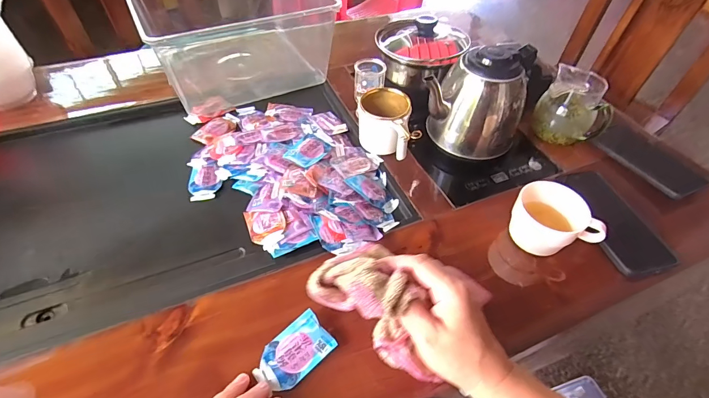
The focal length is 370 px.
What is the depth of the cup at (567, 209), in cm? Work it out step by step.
Edges: (508, 228), (607, 228)
Real span ≈ 12.2 cm
Span in the image = 607 - 508 = 99 px
Distance from the camera = focal length * real span / span in the image = 370 * 12.2 / 99 = 45.6 cm
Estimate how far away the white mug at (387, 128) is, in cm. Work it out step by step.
Edges: (383, 87), (383, 155)
Real span ≈ 10.2 cm
Span in the image = 155 - 87 = 68 px
Distance from the camera = focal length * real span / span in the image = 370 * 10.2 / 68 = 55.5 cm
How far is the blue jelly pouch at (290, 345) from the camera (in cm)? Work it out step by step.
Edges: (258, 382), (321, 325)
Real span ≈ 8.4 cm
Span in the image = sqrt((321 - 258)^2 + (382 - 325)^2) = 85 px
Distance from the camera = focal length * real span / span in the image = 370 * 8.4 / 85 = 36.6 cm
